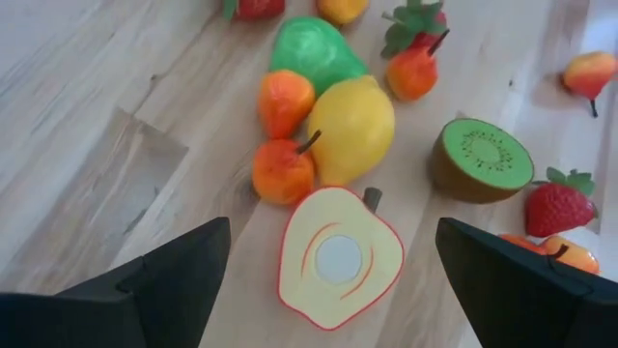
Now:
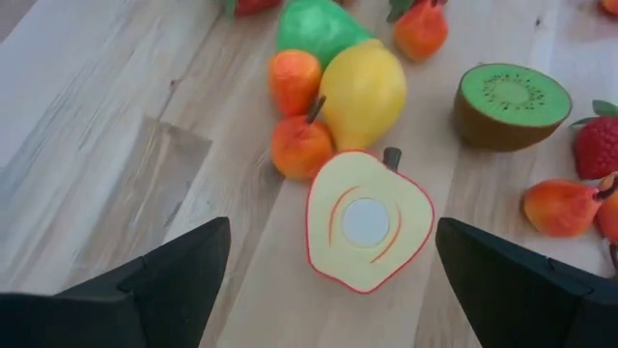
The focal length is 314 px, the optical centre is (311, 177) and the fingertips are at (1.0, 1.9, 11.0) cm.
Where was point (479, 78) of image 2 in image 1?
[459, 131]
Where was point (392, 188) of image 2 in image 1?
[369, 229]
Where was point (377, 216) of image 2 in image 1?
[350, 254]
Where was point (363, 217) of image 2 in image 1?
[338, 254]
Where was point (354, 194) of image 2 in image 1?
[332, 230]
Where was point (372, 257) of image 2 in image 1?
[341, 294]
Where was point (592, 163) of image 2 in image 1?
[539, 223]
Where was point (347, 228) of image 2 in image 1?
[320, 263]
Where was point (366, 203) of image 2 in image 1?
[342, 240]
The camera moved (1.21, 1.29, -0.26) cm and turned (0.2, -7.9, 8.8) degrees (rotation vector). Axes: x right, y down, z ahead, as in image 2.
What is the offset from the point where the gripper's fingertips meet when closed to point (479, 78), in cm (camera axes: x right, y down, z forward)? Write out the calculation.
In image 1: (459, 131)
Lens distortion: small
Corrected for the turn = (459, 131) rotated by (-0.2, 7.9, -8.8) degrees = (506, 101)
Parallax in x = 506 - 479 = 27 px
Pixels from centre = 506 - 311 = 195 px
Depth = (focal length × move right - pixels from centre × move ahead) / parallax = (314 × 1.21 - 195 × (-0.26)) / 27 = (379.94 - (-50.7)) / 27 = 430.64 / 27 = 15.9 cm
Right of the camera = (x - centre x) × depth / focal length = (479 - 311) × 15.9 / 314 = 8.5 cm
Down from the camera = (y - centre y) × depth / focal length = (78 - 177) × 15.9 / 314 = -5.0 cm
From the fingertips = (right, down, depth) - fingertips = (8.5, -5.0, 15.9) - (1.0, 1.9, 11.0) = (7.5, -6.9, 4.9) cm
Between the fingers? no
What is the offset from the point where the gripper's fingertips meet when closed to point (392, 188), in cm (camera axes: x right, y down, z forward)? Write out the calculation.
In image 1: (369, 229)
Lens distortion: small
Corrected for the turn = (369, 229) rotated by (-0.2, 7.9, -8.8) degrees = (423, 219)
Parallax in x = 423 - 392 = 31 px
Pixels from centre = 423 - 311 = 112 px
Depth = (focal length × move right - pixels from centre × move ahead) / parallax = (314 × 1.21 - 112 × (-0.26)) / 31 = (379.94 - (-29.12)) / 31 = 409.06 / 31 = 13.2 cm
Right of the camera = (x - centre x) × depth / focal length = (392 - 311) × 13.2 / 314 = 3.4 cm
Down from the camera = (y - centre y) × depth / focal length = (188 - 177) × 13.2 / 314 = 0.5 cm
From the fingertips = (right, down, depth) - fingertips = (3.4, 0.5, 13.2) - (1.0, 1.9, 11.0) = (2.4, -1.4, 2.2) cm
Between the fingers? no
